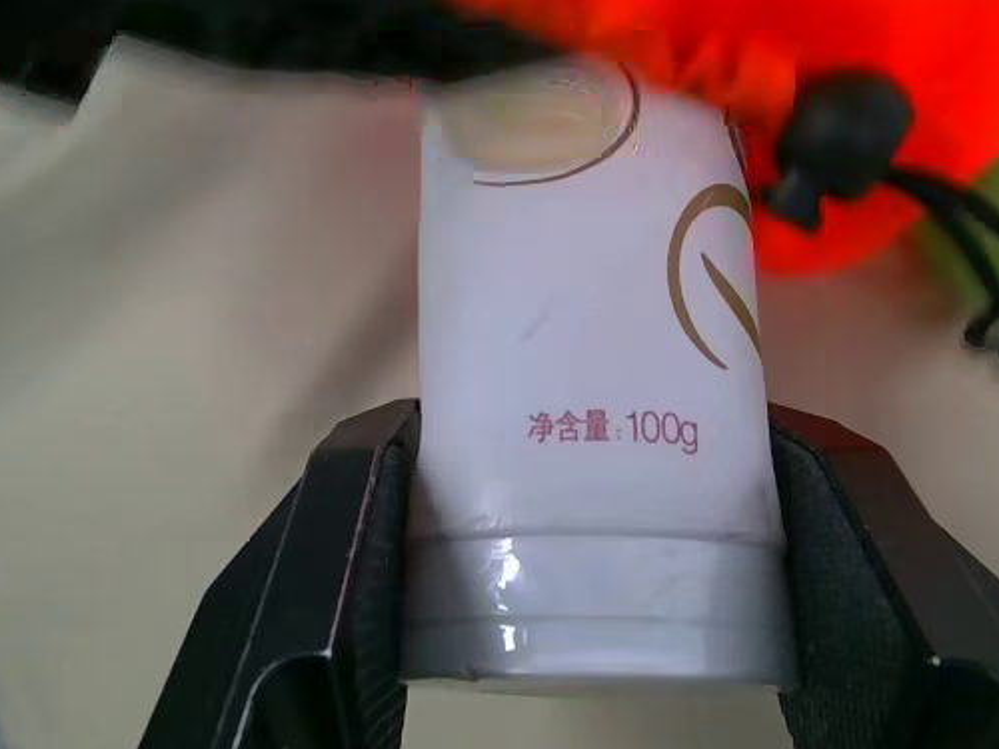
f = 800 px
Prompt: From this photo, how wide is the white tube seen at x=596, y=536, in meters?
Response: 0.037

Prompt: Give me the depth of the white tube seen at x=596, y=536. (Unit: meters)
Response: 0.072

